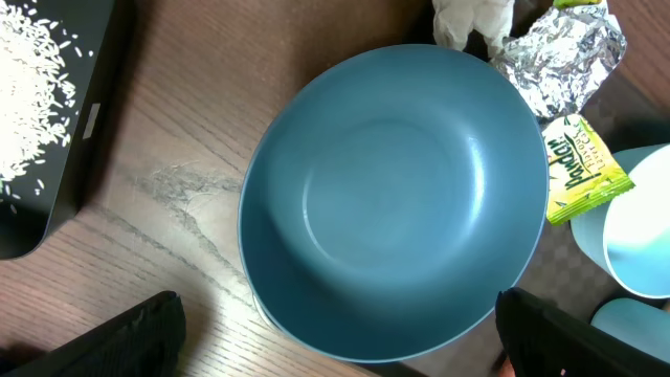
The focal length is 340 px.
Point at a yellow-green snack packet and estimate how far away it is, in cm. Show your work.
Location: (589, 178)
Endpoints: (553, 122), (593, 206)
Span in the image = √((593 - 553)² + (206 - 122)²) = 93 px
True span ≈ 6.5 cm
Depth = focal length · true span / span in the image = 340 · 6.5 / 93 = 23.8 cm
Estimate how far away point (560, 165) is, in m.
0.235
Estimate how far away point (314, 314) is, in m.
0.230
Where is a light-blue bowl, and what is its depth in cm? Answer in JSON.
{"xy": [394, 202], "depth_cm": 25.7}
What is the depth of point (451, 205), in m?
0.265
